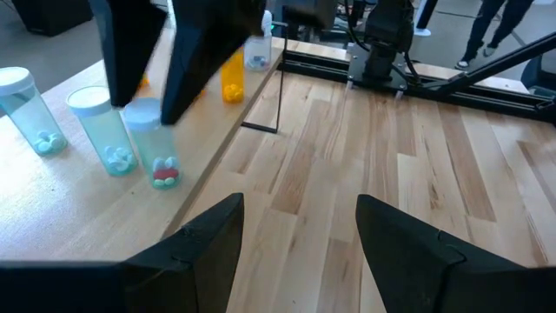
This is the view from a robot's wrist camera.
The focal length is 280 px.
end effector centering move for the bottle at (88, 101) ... 127mm to the left, 30mm up
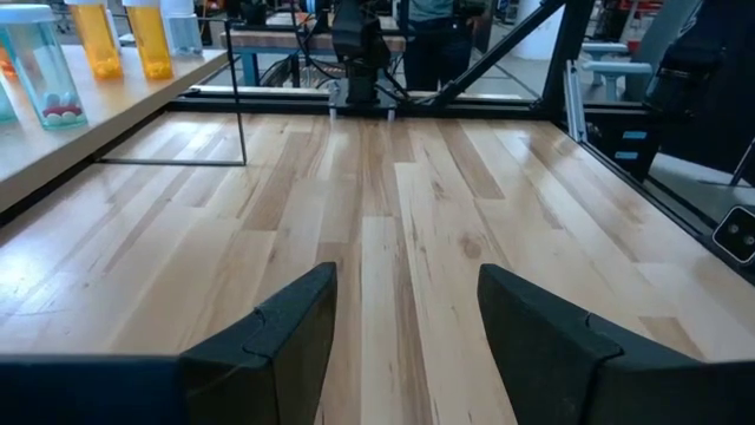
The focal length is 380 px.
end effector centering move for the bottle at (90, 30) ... 238mm to the left, 91mm up
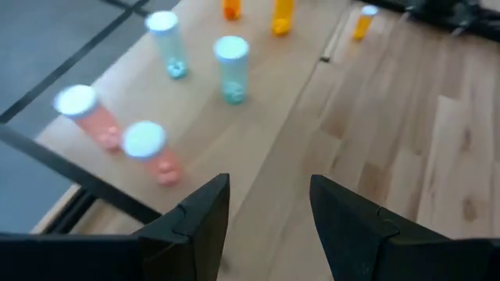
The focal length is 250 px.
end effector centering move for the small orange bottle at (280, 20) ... 21mm to the right, 88mm up
